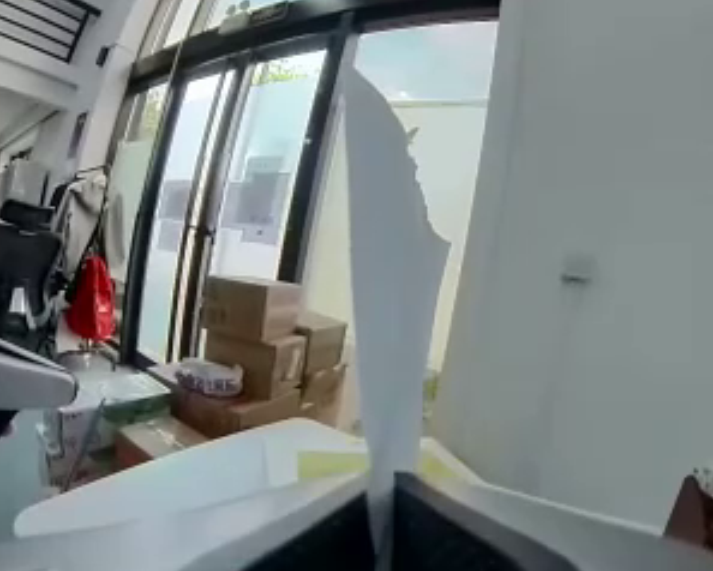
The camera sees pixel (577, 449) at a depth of 95.5 cm.
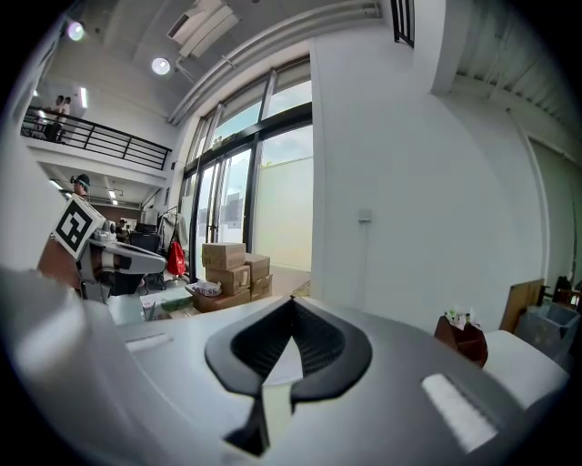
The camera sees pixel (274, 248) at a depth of 156.5 cm.
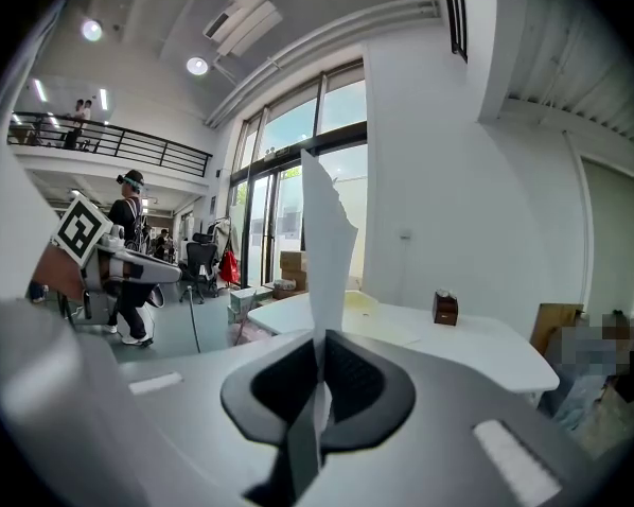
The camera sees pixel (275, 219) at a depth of 270.2 cm.
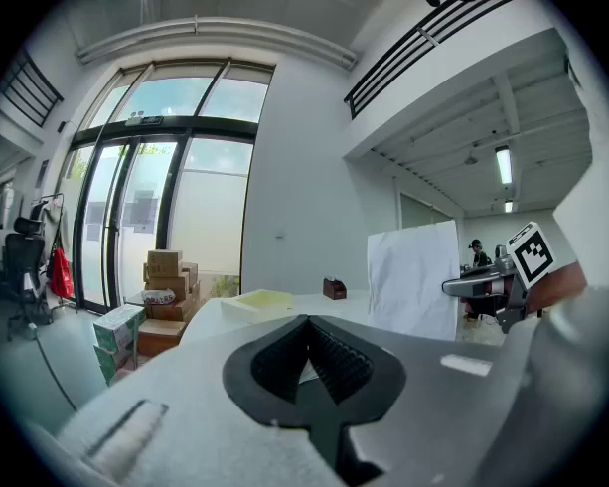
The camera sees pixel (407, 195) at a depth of 240.9 cm.
